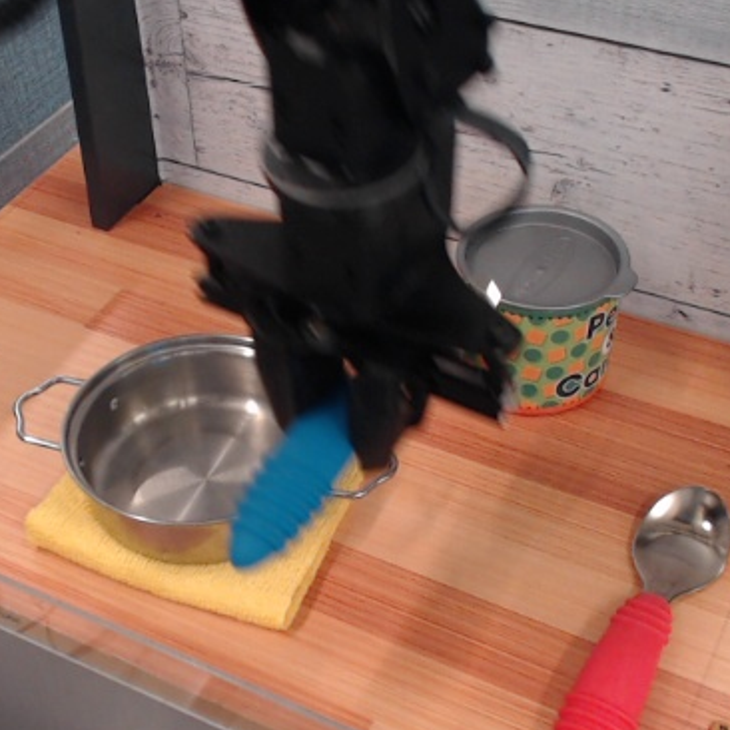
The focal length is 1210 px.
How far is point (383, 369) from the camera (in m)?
0.331
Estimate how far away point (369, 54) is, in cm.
26.3
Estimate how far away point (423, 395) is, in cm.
34.7
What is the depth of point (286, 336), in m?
0.344
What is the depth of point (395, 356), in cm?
33.3
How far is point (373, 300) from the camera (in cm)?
31.7
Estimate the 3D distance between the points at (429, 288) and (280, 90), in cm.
7.3
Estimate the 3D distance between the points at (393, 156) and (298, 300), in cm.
5.6
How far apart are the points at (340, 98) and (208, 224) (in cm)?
8.7
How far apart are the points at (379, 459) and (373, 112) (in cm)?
11.9
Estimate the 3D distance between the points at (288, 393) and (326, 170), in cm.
8.8
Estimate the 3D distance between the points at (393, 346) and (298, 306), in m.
0.033
